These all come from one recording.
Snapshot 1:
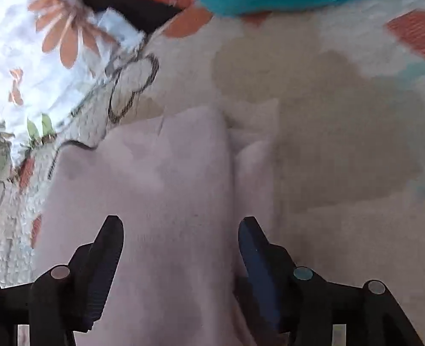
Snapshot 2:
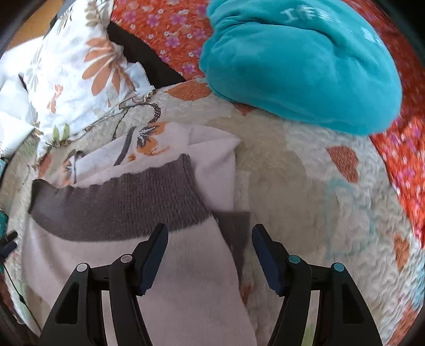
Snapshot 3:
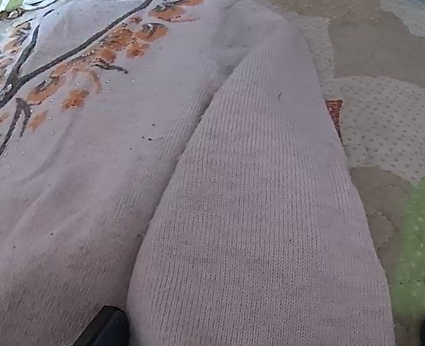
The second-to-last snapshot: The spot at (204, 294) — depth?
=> approximately 4.4 in
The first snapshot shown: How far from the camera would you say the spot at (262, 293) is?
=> approximately 3.3 in
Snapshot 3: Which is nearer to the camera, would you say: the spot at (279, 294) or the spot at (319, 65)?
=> the spot at (279, 294)
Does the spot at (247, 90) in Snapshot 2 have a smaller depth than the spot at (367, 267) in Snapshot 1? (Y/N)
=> N
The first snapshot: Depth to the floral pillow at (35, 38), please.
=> approximately 12.2 in
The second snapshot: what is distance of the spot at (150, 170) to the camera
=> approximately 6.8 in
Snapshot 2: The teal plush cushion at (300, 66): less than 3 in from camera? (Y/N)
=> N
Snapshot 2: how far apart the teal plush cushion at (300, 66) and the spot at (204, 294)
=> approximately 9.7 in
